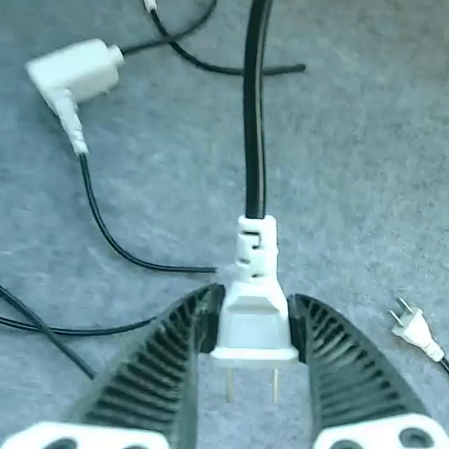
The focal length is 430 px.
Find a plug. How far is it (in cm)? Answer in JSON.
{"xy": [410, 327], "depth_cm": 30.4}
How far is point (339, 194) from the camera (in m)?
0.318
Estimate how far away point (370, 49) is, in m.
0.345
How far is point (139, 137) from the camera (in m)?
0.293
